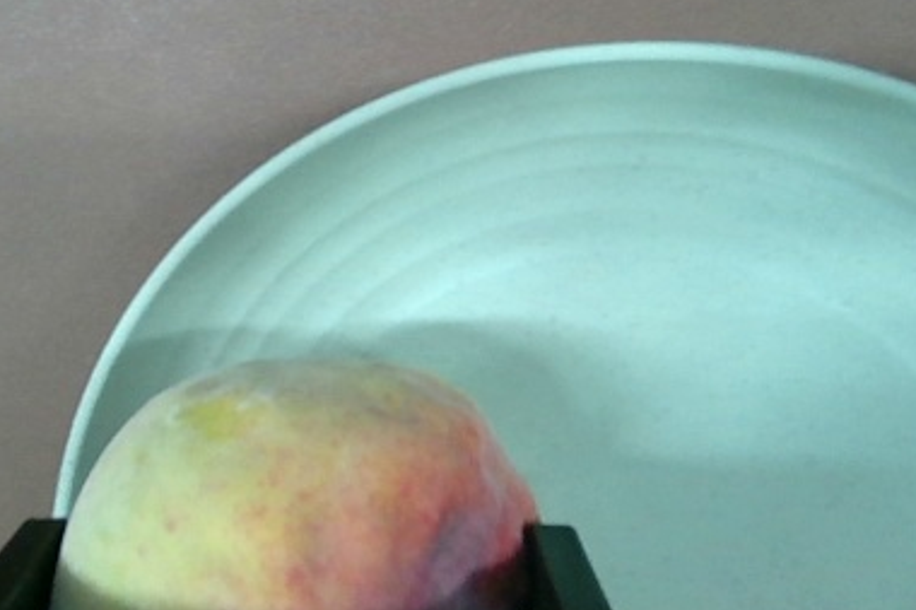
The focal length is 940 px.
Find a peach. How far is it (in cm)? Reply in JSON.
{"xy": [290, 526], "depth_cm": 12.2}
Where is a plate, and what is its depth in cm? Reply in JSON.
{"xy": [787, 317], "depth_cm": 17.8}
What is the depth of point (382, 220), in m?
0.185
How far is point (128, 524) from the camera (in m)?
0.130
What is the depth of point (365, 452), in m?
0.131
